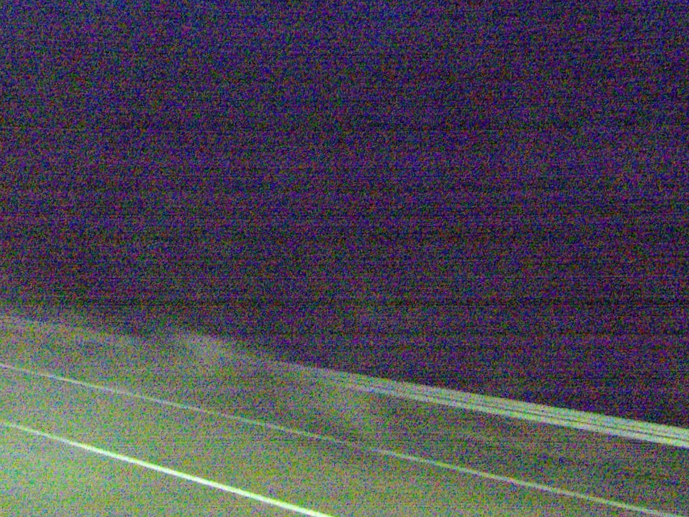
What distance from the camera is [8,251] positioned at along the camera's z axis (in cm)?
2831

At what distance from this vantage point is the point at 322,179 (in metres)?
22.0

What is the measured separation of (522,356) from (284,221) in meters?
11.1

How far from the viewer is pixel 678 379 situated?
58.1 ft

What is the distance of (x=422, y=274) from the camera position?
19.1m

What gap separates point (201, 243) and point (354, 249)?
21.6 feet

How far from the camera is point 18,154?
39849 mm

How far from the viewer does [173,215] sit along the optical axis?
2399 cm

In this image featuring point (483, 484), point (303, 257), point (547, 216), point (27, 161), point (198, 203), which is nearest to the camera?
point (483, 484)

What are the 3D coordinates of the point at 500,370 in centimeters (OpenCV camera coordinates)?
(419, 292, 1888)

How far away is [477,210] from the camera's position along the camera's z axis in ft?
138

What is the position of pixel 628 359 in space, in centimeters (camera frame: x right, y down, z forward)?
(739, 256, 1849)

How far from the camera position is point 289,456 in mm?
8351

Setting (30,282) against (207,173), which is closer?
(207,173)

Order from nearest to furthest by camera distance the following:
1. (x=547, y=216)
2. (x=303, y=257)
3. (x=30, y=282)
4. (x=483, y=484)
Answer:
(x=483, y=484), (x=303, y=257), (x=547, y=216), (x=30, y=282)

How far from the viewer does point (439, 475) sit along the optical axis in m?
8.60

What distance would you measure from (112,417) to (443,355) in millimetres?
11451

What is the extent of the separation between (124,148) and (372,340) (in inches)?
449

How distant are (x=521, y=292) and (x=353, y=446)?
8712mm

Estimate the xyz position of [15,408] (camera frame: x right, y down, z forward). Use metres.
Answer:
(-4.40, 1.92, 9.07)

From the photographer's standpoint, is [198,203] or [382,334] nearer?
[382,334]

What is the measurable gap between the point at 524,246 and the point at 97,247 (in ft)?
49.8

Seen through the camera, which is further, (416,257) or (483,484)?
(416,257)
